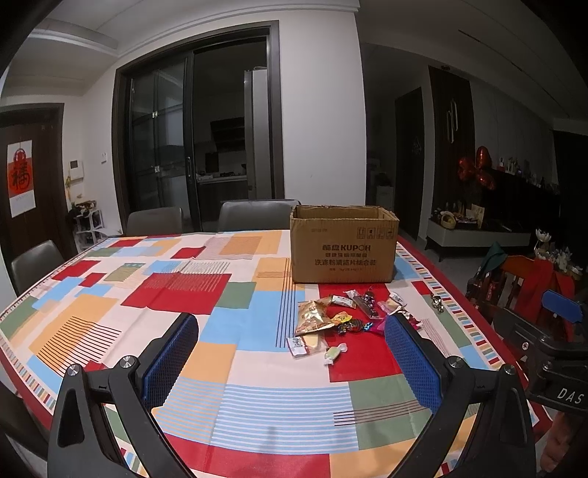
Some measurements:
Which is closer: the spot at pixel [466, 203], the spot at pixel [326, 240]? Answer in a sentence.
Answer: The spot at pixel [326, 240] is closer to the camera.
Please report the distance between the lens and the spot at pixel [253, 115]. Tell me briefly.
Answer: Estimated at 1.58 meters.
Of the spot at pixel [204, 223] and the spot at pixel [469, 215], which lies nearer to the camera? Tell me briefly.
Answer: Going with the spot at pixel [469, 215].
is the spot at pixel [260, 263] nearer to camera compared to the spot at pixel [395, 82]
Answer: yes
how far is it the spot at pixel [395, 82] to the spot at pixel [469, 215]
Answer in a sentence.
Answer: My estimate is 2.27 meters.
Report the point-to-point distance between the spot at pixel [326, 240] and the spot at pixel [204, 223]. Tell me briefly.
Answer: Close to 3.57 meters.
